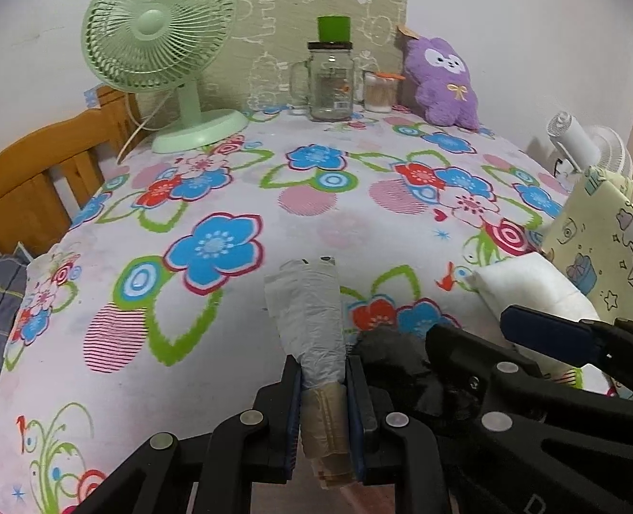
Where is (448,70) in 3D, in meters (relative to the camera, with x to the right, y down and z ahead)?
(0.244, -0.360, 0.435)

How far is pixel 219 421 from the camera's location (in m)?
0.127

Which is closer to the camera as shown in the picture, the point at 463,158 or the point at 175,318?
the point at 175,318

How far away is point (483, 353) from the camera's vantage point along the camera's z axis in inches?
3.38

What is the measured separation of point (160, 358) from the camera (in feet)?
0.502

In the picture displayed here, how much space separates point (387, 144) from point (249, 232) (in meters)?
0.251

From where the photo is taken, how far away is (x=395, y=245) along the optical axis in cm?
22.0

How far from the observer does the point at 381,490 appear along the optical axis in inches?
3.90

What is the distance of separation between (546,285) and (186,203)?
1.062 ft

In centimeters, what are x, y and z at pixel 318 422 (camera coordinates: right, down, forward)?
(0.1, 5.4, 8.6)

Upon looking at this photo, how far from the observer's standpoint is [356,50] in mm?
496

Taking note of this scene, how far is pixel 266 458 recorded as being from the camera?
0.202 feet

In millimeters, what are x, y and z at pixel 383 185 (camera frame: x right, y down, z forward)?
(68, -74, 290)

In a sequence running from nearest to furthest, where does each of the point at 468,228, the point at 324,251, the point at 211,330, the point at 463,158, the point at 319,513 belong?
the point at 319,513
the point at 211,330
the point at 324,251
the point at 468,228
the point at 463,158

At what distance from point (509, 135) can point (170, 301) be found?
882mm

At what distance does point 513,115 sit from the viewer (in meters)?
0.608

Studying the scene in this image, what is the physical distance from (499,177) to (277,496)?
0.403 meters

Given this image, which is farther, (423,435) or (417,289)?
(417,289)

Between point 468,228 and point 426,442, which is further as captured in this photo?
point 468,228

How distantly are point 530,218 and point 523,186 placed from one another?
0.284 feet

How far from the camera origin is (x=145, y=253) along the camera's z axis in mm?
225

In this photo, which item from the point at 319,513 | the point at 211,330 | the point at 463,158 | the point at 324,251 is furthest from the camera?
the point at 463,158

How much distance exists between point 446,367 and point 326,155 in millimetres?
299
